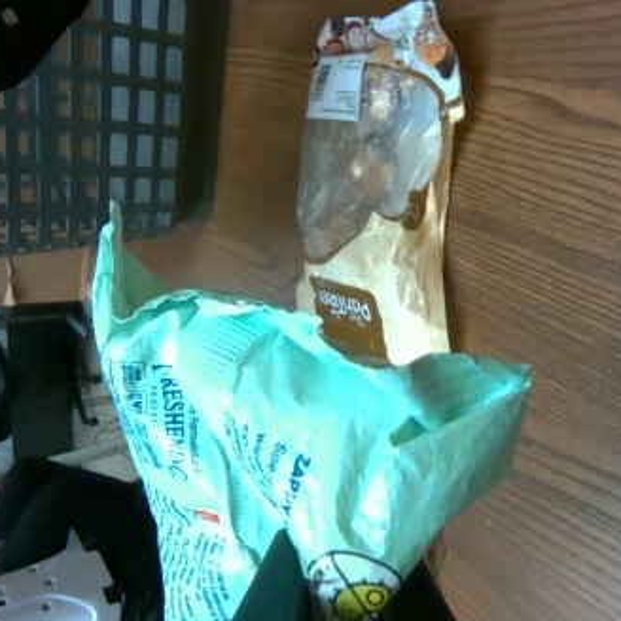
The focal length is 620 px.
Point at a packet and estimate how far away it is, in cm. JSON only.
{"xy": [383, 110], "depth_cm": 37.1}
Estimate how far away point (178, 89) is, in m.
0.520
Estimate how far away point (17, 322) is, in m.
3.735
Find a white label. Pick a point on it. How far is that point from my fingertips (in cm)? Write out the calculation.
Where the fingertips would meet: pixel (362, 563), depth ≈ 9.5 cm
White label: pixel (337, 72), depth ≈ 38.1 cm
Ahead = object depth − fingertip depth = 38.1 − 9.5 = 28.6 cm
Right of the fingertips ≈ -1.6 cm
Down from the fingertips ≈ -19.9 cm
Total distance = √(ahead² + right² + down²) = √(28.6² + (-1.6)² + (-19.9)²) = 34.9 cm
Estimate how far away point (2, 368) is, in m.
3.615
